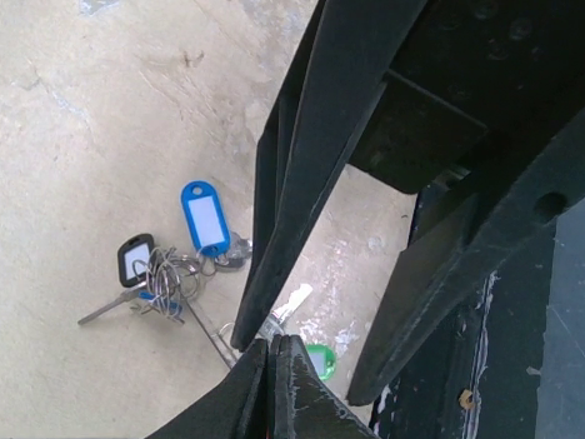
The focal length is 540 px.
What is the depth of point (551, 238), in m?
0.402
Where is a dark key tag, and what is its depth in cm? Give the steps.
Position in the image: (134, 250)
Edge pixels: (124, 285), (141, 234)
Apparent span = sqrt((141 - 124)^2 + (285 - 234)^2) = 54 px
Actual span ≈ 3.0 cm
Distance = focal length * actual span / apparent span = 540 * 3.0 / 54 = 30.0 cm
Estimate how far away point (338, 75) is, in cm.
12.4
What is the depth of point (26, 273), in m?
0.285
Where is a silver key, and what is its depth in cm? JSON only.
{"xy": [131, 294], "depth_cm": 29.9}
